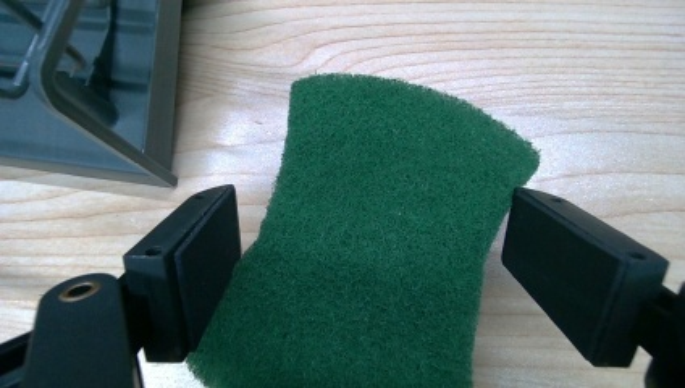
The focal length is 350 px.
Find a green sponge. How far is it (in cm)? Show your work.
Position in the image: (348, 311)
Opposite edges: (264, 220), (480, 286)
Span in the image = sqrt((480 - 264)^2 + (286 - 220)^2) = 226 px
True span ≈ 5.9 cm
Depth = focal length * true span / span in the image = 350 * 5.9 / 226 = 9.1 cm
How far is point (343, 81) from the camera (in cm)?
10.6
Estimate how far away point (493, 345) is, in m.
0.110
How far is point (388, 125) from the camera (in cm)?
10.1
